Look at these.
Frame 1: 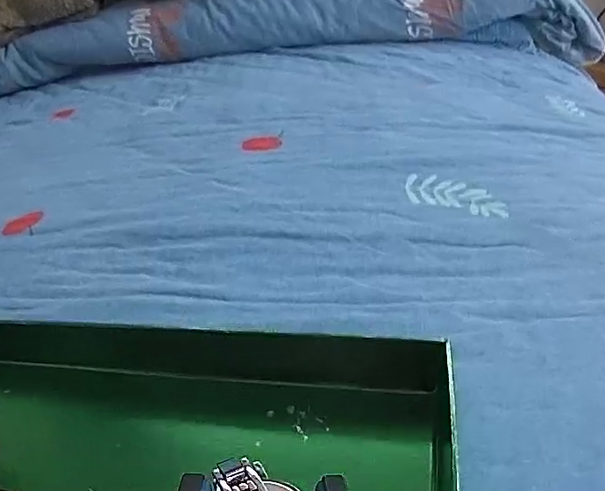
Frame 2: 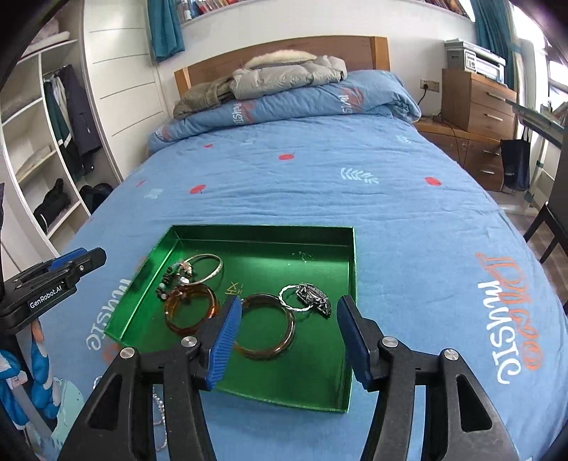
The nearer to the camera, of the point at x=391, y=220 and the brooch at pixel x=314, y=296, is the brooch at pixel x=314, y=296.
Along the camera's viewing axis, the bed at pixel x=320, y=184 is 44.7 cm out.
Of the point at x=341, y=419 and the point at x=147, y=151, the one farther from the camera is the point at x=147, y=151.
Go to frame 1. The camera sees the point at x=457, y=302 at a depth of 32.2 cm.
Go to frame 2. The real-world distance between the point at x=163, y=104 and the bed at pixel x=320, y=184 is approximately 183.6 cm.
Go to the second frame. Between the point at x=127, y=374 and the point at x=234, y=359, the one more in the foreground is the point at x=127, y=374.
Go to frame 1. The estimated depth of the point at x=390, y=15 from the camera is 99.5 cm.
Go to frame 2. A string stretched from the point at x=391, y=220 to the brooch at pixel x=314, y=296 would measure 20.0 cm.
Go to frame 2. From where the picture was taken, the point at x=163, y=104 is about 138.0 cm away.
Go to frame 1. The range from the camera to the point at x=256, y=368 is 26.2 cm.
